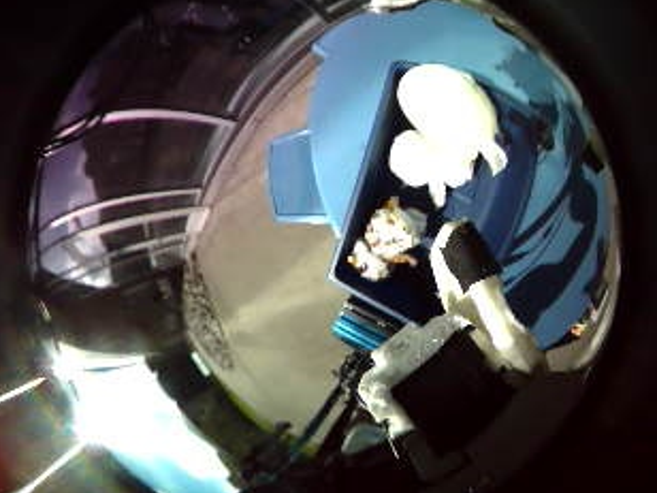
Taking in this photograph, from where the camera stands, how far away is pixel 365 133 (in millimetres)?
286

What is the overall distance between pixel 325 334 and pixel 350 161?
1691 mm

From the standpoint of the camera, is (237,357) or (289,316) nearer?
(289,316)

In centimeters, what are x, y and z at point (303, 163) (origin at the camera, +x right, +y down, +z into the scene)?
(-11.7, -40.3, 72.1)

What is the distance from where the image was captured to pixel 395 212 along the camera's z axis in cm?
23.6

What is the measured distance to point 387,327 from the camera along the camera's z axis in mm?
430

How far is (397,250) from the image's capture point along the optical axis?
241mm

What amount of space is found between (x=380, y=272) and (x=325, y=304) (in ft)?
4.311

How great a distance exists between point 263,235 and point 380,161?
1629 mm

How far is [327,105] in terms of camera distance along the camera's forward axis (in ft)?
0.997

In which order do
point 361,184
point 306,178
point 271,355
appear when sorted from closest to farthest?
point 361,184 < point 306,178 < point 271,355

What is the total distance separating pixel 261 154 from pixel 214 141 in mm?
586

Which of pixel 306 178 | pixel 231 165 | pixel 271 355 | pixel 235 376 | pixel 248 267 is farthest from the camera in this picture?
pixel 235 376

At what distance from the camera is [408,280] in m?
0.315

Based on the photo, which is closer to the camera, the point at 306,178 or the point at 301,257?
the point at 306,178

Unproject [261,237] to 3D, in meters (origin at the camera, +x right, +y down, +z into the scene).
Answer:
(-0.737, -0.093, 1.687)

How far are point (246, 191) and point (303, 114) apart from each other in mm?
1030

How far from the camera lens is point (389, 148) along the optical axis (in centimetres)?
24.2

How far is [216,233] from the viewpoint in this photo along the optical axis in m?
2.263

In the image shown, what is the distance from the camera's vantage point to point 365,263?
269mm

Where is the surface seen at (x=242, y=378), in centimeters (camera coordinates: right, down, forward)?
(-293.4, 460.0, 410.6)

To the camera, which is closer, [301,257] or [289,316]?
[301,257]

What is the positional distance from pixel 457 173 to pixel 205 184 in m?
2.444
